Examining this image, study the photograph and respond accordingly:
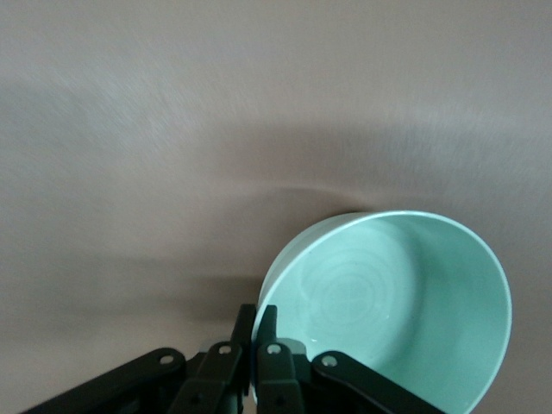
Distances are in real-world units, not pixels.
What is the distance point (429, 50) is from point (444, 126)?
38 mm

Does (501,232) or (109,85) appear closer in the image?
(109,85)

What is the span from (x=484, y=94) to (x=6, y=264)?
268mm

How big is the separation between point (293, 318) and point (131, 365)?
0.095m

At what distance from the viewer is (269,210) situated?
179 mm

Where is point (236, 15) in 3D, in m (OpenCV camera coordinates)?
(-0.020, -0.092, 0.157)

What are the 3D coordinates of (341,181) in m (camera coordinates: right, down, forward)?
(0.033, -0.015, 0.177)

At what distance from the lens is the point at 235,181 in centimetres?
17.4

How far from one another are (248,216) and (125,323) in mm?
94

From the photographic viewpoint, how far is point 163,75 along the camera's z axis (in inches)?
6.34

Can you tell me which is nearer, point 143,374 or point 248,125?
point 143,374

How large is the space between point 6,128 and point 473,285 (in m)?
0.238

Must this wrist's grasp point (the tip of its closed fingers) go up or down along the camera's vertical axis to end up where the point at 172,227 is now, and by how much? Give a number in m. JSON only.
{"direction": "up", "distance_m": 0.053}

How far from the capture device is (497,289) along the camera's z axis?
0.482ft

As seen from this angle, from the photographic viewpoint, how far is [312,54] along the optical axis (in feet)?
0.533

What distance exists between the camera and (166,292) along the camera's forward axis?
0.186 meters

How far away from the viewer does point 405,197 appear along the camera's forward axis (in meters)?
0.181

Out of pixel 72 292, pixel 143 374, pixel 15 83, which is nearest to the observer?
pixel 143 374

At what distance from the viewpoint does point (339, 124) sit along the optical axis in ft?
0.560

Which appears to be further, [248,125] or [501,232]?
[501,232]

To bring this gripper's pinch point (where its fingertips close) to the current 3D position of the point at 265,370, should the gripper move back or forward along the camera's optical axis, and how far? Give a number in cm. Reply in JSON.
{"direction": "back", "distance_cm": 6.1}

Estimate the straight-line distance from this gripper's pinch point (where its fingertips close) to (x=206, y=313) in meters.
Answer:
0.040

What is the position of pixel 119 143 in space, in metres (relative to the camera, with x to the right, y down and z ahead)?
(-0.080, -0.034, 0.167)

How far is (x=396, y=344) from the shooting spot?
19.0 centimetres

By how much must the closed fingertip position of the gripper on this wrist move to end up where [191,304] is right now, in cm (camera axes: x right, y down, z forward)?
(-3.9, -1.0, 2.4)

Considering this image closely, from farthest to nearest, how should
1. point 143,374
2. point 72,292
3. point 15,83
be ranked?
1. point 72,292
2. point 15,83
3. point 143,374

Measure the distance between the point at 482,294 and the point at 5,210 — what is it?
23.9 centimetres
